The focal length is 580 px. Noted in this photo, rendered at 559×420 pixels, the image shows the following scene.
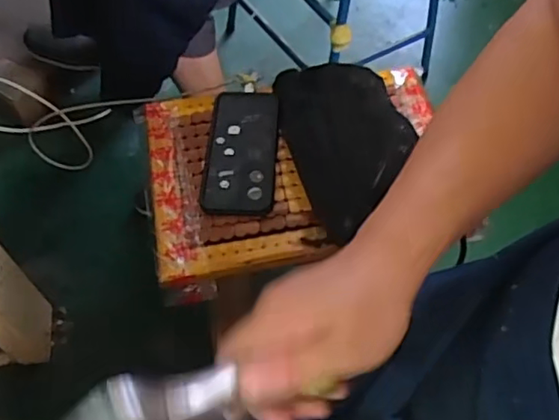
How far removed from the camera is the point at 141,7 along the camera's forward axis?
35.14 inches

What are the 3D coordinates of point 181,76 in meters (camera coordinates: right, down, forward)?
(-0.170, -0.233, 1.008)

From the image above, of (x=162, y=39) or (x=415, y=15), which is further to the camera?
(x=415, y=15)

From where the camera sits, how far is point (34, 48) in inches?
50.13

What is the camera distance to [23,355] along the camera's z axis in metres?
0.965

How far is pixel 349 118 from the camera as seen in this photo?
642 millimetres

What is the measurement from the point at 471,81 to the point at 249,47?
3.933ft

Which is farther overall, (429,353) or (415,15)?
(415,15)

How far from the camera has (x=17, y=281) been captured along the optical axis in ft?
2.956

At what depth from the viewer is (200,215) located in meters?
0.640

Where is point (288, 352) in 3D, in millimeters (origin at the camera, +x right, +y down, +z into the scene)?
(5, 76, 318)

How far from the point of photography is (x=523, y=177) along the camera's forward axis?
1.272ft

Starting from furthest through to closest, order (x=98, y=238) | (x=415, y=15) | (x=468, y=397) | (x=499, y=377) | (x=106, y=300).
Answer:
(x=415, y=15) → (x=98, y=238) → (x=106, y=300) → (x=468, y=397) → (x=499, y=377)

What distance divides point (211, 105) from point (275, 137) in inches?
4.23

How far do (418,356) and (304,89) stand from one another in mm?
368

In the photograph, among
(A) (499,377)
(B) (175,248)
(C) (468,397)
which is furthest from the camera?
(B) (175,248)

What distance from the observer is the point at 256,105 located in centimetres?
71.3

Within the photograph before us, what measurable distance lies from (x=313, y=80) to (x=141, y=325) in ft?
2.151

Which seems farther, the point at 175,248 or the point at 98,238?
the point at 98,238

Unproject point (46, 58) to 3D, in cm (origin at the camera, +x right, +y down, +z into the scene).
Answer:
(-51.8, -33.8, 129.6)

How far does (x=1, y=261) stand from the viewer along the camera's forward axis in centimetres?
85.2

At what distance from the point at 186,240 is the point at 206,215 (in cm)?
3.5

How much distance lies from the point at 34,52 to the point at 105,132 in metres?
0.230
